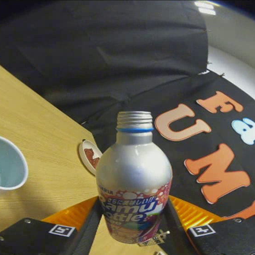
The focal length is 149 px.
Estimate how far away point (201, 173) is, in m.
0.676
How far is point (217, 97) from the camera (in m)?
0.795
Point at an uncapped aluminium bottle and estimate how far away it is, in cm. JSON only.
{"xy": [134, 172], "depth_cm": 9.9}
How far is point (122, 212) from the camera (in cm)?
10.8
